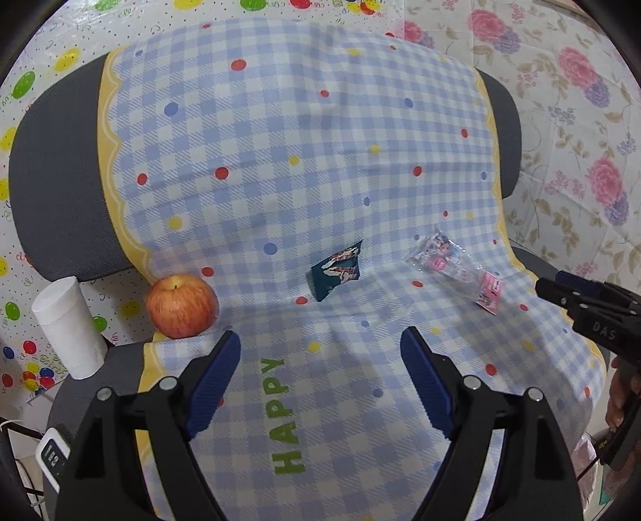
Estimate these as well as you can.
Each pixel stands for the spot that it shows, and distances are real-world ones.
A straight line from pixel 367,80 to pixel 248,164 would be 7.2 inches long.
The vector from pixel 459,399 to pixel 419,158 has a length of 12.2 inches.
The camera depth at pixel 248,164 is 8.3 inches.
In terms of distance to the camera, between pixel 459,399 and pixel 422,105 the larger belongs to pixel 422,105.
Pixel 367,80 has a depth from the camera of 9.1 inches.
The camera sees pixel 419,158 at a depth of 11.4 inches.
